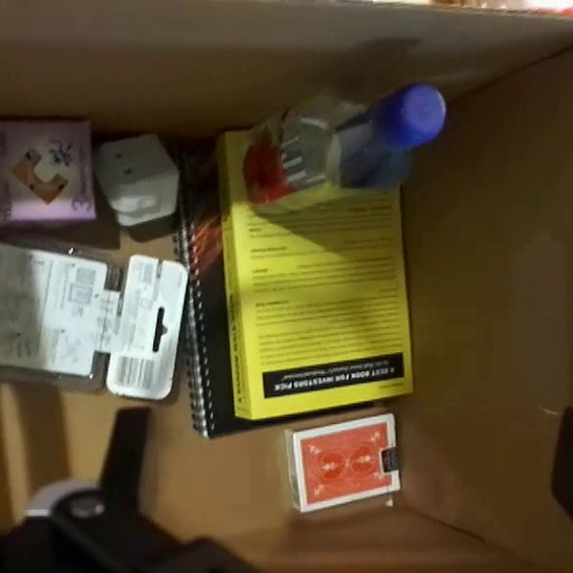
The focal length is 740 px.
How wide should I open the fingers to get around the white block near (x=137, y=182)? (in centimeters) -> The physical width of the white block near (x=137, y=182) comes out to 5.5 cm.
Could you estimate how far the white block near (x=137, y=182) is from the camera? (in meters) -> In camera coordinates, the white block near (x=137, y=182) has a depth of 0.496 m.
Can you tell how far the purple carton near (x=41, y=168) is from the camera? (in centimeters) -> The purple carton near (x=41, y=168) appears at a camera distance of 46.8 cm.
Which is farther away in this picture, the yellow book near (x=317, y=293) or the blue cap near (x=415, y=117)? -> Depth comparison of the yellow book near (x=317, y=293) and the blue cap near (x=415, y=117): the farther is the yellow book.
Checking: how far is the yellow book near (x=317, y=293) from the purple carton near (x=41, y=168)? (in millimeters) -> The distance separating the yellow book near (x=317, y=293) and the purple carton near (x=41, y=168) is roughly 220 mm.
